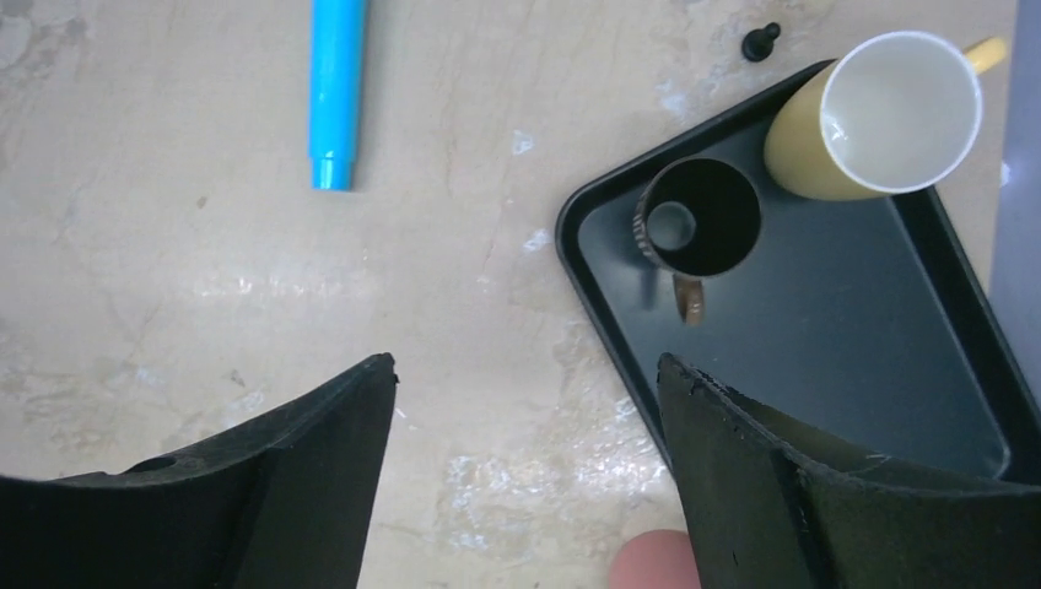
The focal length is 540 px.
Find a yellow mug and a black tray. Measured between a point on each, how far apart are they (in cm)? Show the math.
Yellow mug: pixel (873, 134), depth: about 33.1 cm
Black tray: pixel (847, 331), depth: about 37.9 cm
Offset across the image: about 12.7 cm
Depth offset = 37.9 - 33.1 = 4.8 cm
Straight-line distance = sqrt(offset across the image^2 + depth offset^2) = sqrt(12.7^2 + 4.8^2) = 13.6 cm
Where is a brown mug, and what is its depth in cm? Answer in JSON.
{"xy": [699, 215], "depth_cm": 36.0}
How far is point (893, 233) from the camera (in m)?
0.373
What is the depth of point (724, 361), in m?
0.383
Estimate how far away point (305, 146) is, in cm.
37.9
